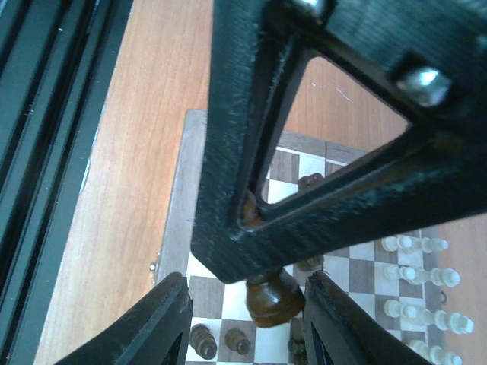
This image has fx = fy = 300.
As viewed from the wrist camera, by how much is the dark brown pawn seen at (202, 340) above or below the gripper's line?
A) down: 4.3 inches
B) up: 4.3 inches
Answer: A
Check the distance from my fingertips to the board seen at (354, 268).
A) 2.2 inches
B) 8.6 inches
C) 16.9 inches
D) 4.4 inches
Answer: B
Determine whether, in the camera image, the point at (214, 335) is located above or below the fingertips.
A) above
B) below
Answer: B
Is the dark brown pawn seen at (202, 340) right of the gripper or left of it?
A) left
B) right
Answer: A
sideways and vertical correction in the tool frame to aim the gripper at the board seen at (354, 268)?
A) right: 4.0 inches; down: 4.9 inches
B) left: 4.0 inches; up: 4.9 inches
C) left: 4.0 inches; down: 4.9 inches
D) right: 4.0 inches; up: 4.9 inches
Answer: A
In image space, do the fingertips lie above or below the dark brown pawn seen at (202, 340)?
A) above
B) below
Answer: A
